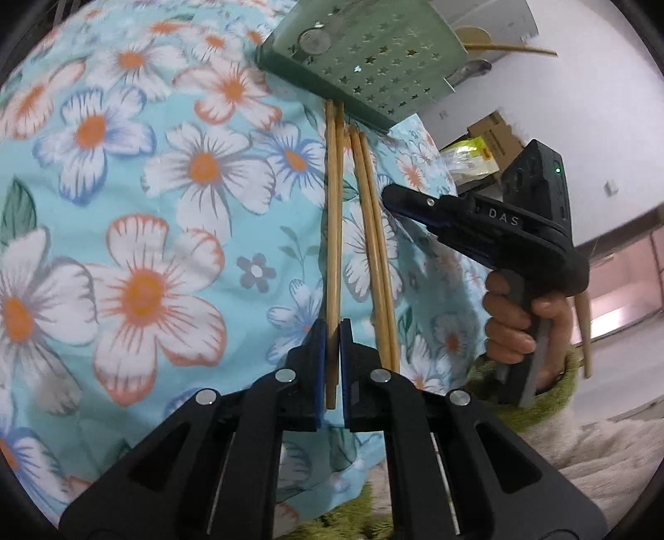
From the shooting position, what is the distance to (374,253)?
0.161 meters

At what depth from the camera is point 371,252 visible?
0.162m

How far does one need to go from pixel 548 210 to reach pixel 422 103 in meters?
0.176

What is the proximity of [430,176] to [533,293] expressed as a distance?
0.671 feet

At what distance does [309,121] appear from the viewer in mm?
168

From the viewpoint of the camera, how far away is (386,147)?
24.5 centimetres

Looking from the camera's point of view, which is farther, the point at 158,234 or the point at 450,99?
the point at 450,99

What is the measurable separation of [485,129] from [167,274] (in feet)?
6.221

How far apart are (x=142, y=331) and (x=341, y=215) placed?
12.2cm

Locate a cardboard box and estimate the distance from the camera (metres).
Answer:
(494, 133), 1.283 metres

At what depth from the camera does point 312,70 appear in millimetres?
172

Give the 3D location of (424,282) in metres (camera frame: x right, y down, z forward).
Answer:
(0.075, 0.015, 0.200)

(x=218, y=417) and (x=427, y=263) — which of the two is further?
(x=427, y=263)

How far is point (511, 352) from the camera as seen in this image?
0.503ft

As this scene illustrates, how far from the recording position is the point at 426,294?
0.196m

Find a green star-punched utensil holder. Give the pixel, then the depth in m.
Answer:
(373,53), 0.157 m

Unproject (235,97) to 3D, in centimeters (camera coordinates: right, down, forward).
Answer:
(-6.2, -10.5, 12.7)

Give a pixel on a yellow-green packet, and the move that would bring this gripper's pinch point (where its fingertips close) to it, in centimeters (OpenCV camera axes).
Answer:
(468, 158), offset (82.9, -68.3, 117.9)

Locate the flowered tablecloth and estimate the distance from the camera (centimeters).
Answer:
(166, 208), 8.8 centimeters

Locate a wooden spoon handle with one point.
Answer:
(510, 48)

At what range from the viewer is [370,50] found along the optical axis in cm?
15.4

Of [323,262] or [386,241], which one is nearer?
[323,262]
